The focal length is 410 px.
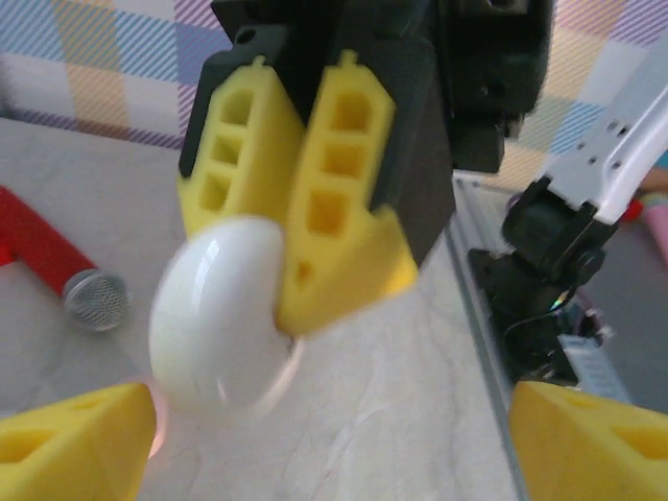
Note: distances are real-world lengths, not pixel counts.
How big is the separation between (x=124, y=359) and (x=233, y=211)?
0.29 meters

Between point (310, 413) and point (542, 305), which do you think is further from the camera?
point (542, 305)

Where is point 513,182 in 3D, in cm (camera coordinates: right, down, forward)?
(32.4, -12.2, 71.6)

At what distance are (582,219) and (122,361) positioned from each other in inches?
15.77

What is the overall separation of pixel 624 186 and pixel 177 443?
405 millimetres

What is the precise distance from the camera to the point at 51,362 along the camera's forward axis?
0.32 metres

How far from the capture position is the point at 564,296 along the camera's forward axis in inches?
16.31

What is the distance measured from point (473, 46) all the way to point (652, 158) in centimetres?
32.1

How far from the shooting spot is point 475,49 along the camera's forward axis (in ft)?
0.34

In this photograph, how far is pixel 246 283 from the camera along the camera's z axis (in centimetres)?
8.2

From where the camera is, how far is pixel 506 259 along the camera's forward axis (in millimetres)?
439

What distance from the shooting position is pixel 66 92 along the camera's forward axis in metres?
0.66

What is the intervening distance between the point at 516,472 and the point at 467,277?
9.22 inches

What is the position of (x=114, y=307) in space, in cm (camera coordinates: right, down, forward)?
(-17.9, 4.6, 34.1)

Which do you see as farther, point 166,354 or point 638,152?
point 638,152

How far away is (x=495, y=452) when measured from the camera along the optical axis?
12.84 inches

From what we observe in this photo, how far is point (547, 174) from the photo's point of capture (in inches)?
14.60

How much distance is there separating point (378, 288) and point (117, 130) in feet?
2.42

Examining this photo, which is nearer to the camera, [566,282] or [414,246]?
[414,246]

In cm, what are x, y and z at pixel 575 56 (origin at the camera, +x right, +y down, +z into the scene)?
(36.3, -28.6, 59.5)

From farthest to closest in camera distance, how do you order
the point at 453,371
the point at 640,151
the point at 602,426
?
the point at 453,371, the point at 640,151, the point at 602,426

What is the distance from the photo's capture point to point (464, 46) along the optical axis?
104mm

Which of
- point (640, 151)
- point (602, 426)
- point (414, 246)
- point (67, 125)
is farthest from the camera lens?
point (67, 125)
